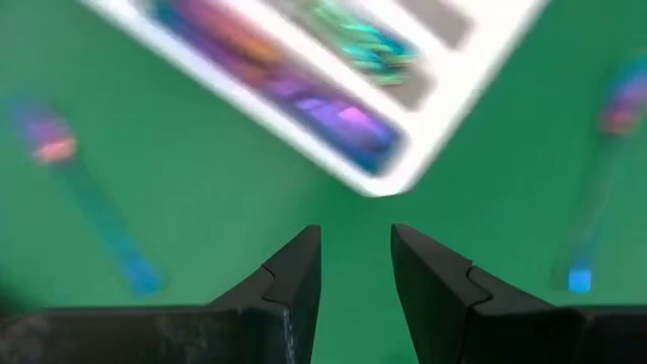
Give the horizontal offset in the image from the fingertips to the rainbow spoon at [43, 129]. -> 258 millimeters left
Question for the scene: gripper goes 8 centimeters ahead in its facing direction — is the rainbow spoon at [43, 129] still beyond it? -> yes
